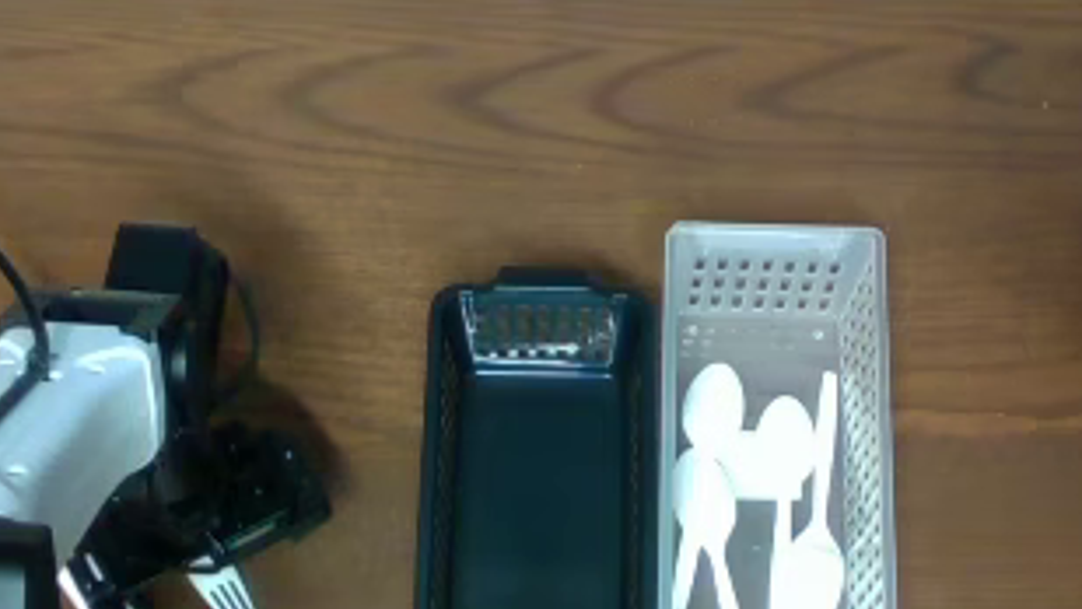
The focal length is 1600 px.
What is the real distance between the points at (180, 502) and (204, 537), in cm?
3.6
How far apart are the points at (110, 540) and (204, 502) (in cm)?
7.2
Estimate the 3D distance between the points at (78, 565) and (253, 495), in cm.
10.4
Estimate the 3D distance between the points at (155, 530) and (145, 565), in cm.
3.1
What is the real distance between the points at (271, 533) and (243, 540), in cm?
1.6
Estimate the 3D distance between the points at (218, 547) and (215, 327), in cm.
12.0
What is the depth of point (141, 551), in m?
0.842
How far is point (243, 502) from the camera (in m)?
0.850
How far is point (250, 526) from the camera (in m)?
0.844
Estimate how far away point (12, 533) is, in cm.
50.1
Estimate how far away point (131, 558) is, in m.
0.841
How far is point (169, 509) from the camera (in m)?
0.801
